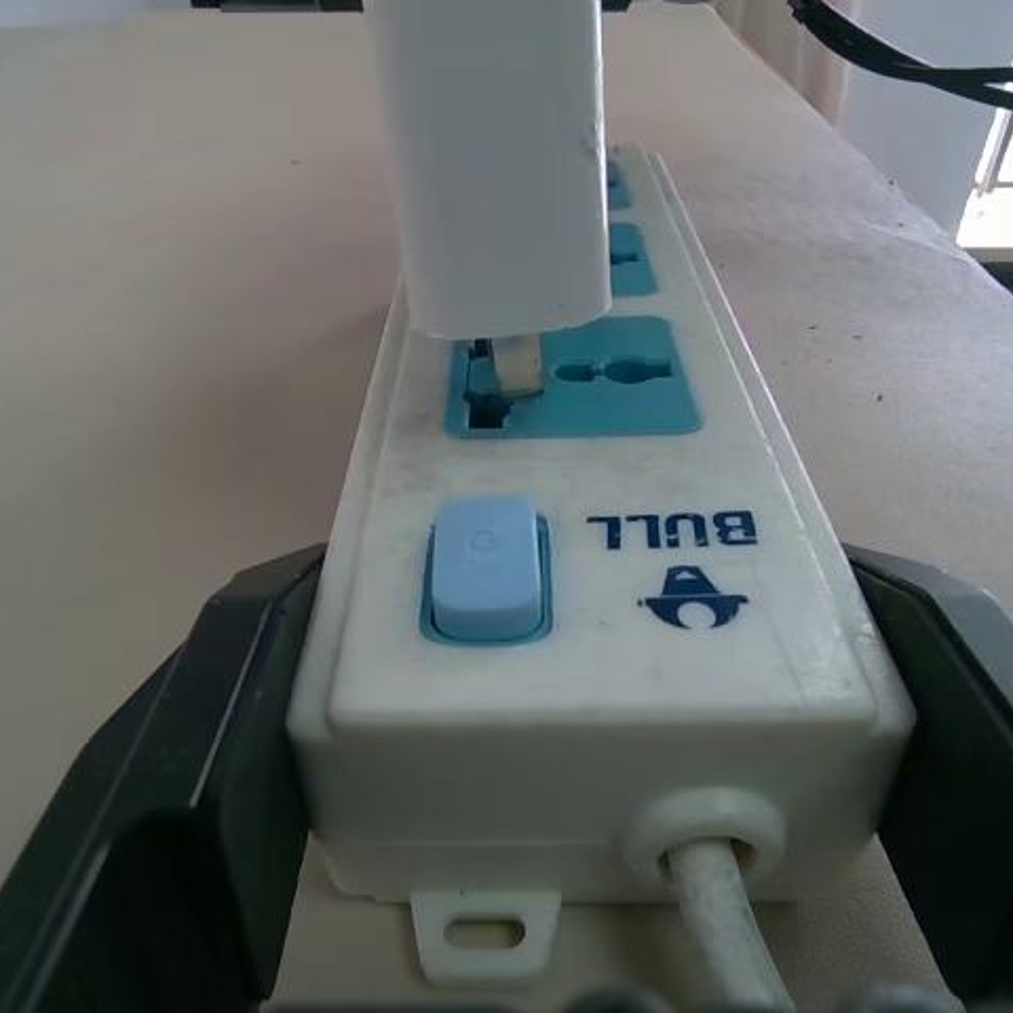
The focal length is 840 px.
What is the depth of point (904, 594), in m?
0.08
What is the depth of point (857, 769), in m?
0.08
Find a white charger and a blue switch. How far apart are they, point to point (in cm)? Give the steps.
White charger: pixel (490, 159), depth: about 8.2 cm
Blue switch: pixel (488, 572), depth: about 8.3 cm
Gap across the image: about 4.1 cm
Depth gap = 8.3 - 8.2 = 0.1 cm
Straight-line distance = sqrt(gap across the image^2 + depth gap^2) = sqrt(4.1^2 + 0.1^2) = 4.1 cm
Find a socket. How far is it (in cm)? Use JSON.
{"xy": [572, 393], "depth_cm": 11.6}
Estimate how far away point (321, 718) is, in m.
0.07
